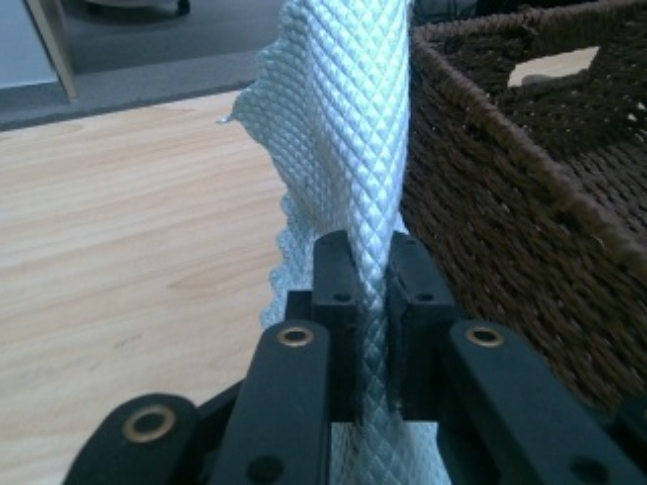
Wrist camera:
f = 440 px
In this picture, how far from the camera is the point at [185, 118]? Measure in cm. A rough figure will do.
Depth: 36 cm.
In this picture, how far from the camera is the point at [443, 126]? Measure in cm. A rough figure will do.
The depth is 21 cm.
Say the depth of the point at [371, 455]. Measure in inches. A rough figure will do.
Roughly 3 in from the viewpoint.
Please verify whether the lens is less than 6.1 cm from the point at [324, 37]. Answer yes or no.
no
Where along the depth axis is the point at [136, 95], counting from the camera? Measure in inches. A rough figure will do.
That's 53 in.
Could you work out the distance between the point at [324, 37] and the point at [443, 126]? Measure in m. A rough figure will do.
Roughly 0.12 m.
